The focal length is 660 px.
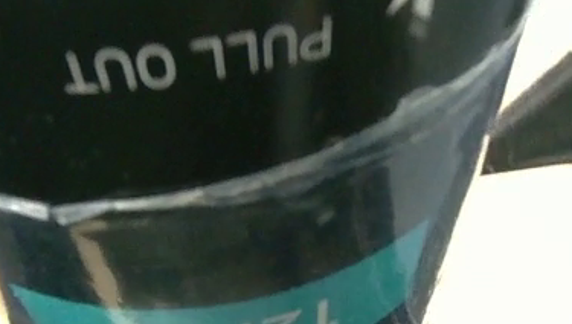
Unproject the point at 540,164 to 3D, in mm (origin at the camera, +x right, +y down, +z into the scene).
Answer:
(75, 1, 193)

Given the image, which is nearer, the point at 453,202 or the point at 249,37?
the point at 249,37

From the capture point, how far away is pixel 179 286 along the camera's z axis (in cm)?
6.4

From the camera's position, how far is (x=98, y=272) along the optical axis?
6.3 cm

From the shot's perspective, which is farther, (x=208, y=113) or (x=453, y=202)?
(x=453, y=202)

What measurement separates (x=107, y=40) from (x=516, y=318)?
439 millimetres

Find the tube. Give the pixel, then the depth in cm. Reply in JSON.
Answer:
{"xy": [206, 156], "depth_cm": 5.5}

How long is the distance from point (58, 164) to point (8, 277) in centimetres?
2.0

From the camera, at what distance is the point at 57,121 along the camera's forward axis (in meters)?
0.052

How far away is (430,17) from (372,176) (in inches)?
0.61

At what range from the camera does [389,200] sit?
0.215 feet

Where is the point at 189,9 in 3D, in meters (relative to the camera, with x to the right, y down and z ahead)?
(-0.007, -0.011, 0.048)

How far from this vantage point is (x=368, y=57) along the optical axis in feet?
0.178

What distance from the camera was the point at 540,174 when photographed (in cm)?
51.2

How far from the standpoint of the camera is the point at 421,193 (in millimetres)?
68

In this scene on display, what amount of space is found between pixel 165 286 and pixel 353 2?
0.107ft

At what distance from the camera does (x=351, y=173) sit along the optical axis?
6.1 centimetres
